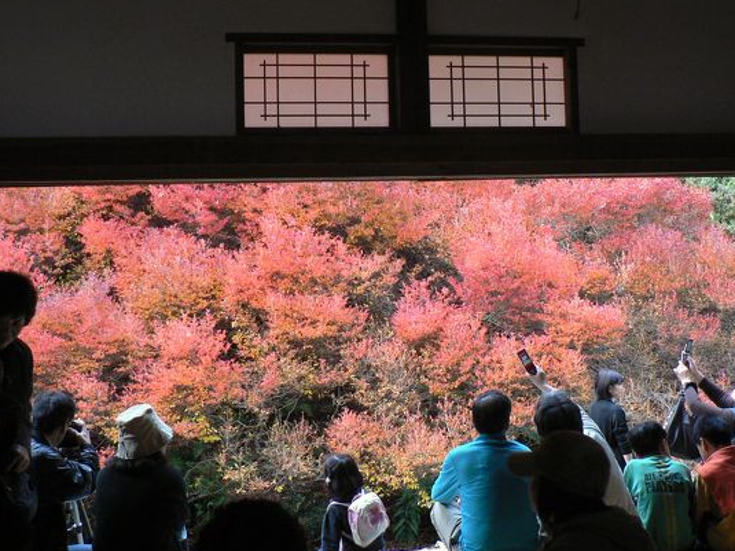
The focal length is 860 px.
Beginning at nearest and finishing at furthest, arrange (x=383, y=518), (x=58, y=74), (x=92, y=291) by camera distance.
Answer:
(x=58, y=74)
(x=383, y=518)
(x=92, y=291)

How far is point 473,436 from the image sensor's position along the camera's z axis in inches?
287

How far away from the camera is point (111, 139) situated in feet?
11.2

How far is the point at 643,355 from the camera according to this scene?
758cm

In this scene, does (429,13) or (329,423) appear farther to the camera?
(329,423)

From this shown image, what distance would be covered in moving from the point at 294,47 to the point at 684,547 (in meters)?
2.69

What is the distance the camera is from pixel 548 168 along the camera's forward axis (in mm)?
3694

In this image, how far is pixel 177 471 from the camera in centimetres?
283

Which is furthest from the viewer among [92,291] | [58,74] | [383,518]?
[92,291]

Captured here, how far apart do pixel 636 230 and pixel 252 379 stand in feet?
12.1

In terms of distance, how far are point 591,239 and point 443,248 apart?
1374mm

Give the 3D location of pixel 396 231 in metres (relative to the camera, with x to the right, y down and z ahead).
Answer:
(0.26, -0.39, 7.54)

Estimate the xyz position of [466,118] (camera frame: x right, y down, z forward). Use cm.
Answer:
(44, -69, 375)

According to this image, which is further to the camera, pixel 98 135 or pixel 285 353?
pixel 285 353

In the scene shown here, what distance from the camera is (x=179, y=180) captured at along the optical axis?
3.46 metres

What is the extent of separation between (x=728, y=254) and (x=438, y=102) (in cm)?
505

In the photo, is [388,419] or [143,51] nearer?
[143,51]

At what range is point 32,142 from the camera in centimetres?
337

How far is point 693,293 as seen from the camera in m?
7.68

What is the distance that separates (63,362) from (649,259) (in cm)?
508

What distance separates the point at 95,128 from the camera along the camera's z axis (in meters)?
3.43

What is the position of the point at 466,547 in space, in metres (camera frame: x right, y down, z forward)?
(0.41, 1.12, 3.54)

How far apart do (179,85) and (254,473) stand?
4307mm
